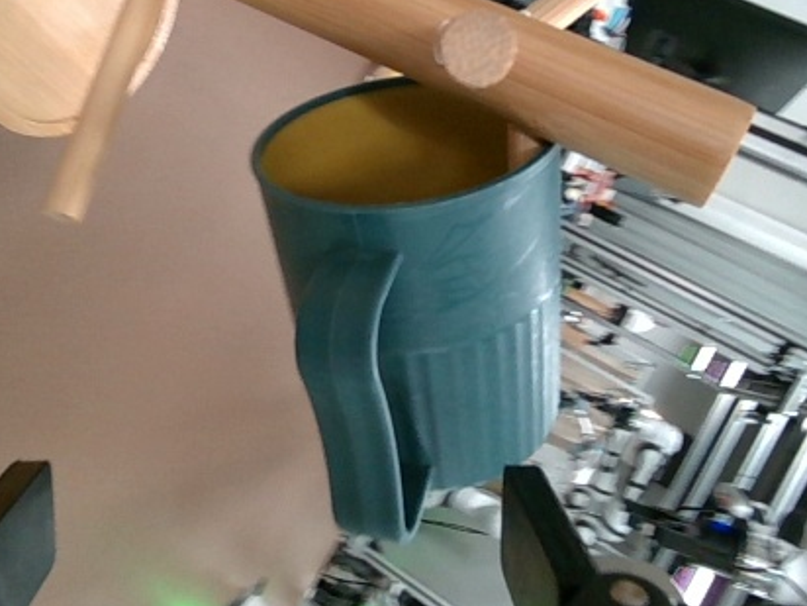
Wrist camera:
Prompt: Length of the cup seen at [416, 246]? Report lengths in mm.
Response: 112 millimeters.

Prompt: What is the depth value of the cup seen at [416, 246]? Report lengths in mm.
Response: 170 millimeters.

